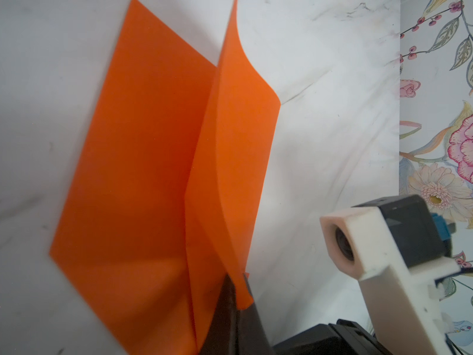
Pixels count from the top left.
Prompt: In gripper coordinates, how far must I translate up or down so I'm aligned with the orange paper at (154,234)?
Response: up: 2.4 cm

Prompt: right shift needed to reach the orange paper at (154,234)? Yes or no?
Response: no

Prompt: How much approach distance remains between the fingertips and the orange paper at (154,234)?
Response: 0.8 cm

